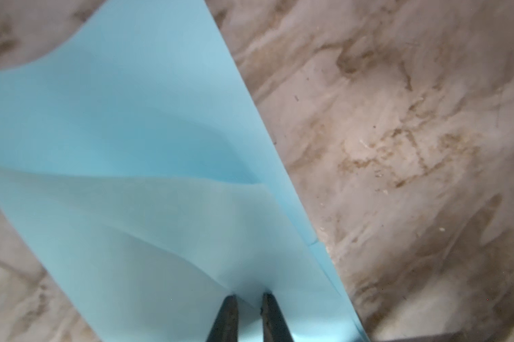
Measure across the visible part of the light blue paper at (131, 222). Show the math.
Real size ≈ 9.9 cm
Endpoints: (44, 265), (276, 152)
Size in pixels = √((276 - 44)² + (265 - 152)²) = 258 px
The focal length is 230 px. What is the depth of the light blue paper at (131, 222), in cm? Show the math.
Depth = focal length · real size / size in pixels = 230 · 9.9 / 258 = 8.8 cm
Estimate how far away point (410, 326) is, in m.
0.104
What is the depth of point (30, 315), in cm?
9.3
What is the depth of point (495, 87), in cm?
8.6
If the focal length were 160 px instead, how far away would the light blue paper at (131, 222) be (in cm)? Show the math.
Depth = focal length · real size / size in pixels = 160 · 9.9 / 258 = 6.1 cm
